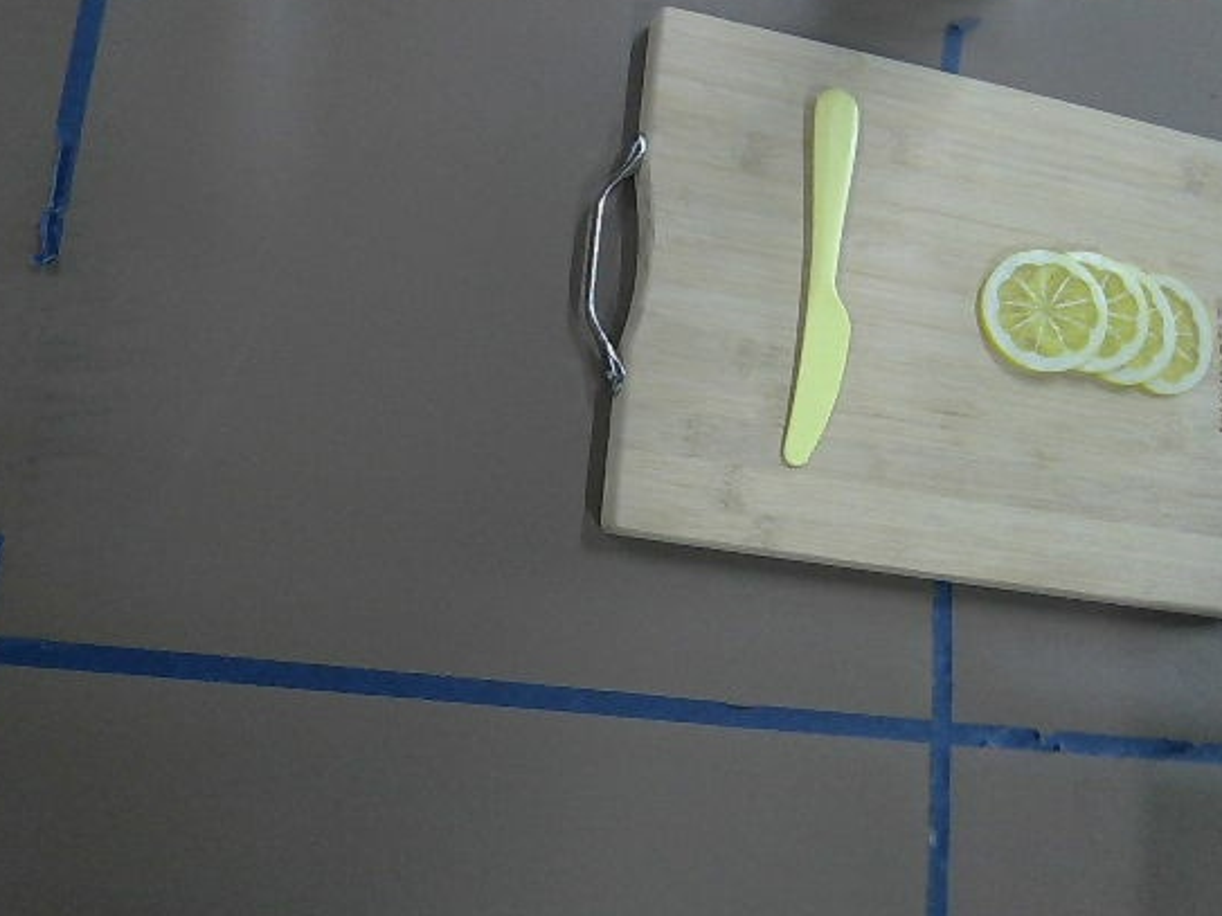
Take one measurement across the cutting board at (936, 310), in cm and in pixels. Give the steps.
Physical size ~ 24.2 cm
Edge pixels: (899, 575), (970, 80)
Size in pixels = sqrt((970 - 899)**2 + (575 - 80)**2) = 500 px
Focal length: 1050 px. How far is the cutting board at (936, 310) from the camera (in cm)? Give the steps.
Depth = focal length * physical size / size in pixels = 1050 * 24.2 / 500 = 50.8 cm
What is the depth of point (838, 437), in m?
0.46
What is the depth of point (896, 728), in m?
0.46
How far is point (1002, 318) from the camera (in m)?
0.48
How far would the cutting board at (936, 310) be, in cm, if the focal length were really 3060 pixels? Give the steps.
Depth = focal length * physical size / size in pixels = 3060 * 24.2 / 500 = 148.1 cm
